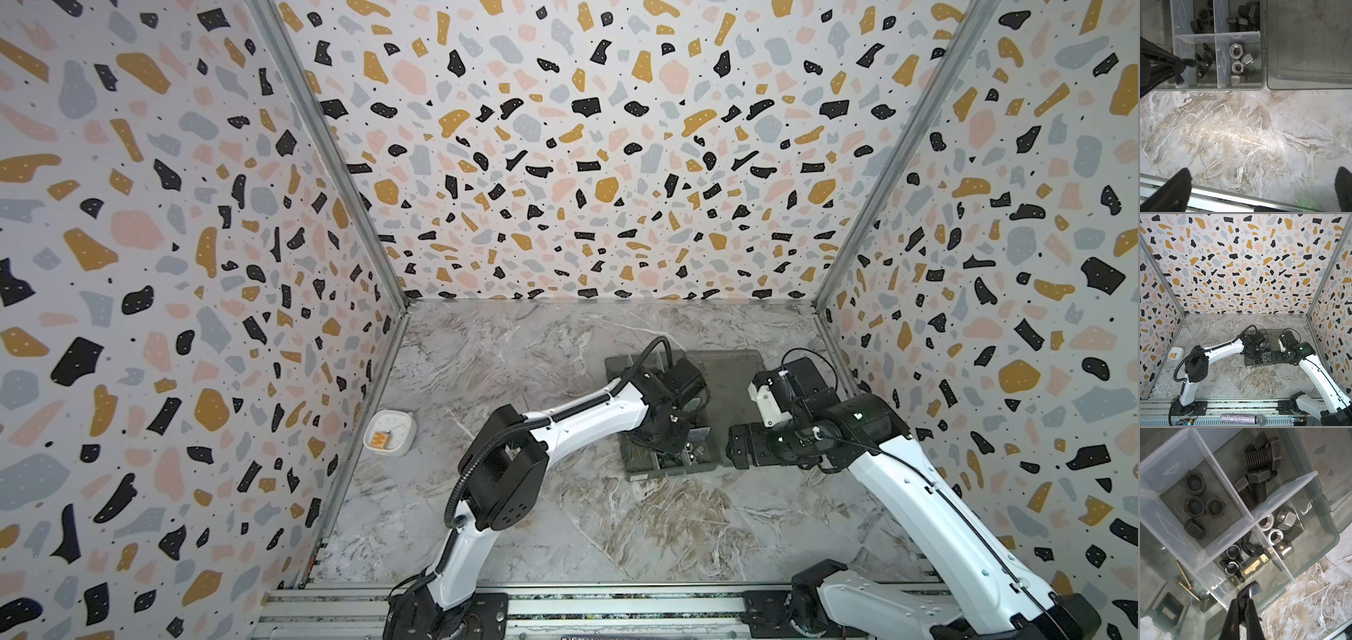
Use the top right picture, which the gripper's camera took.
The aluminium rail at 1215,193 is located 26.6 centimetres from the end effector's fingertips.
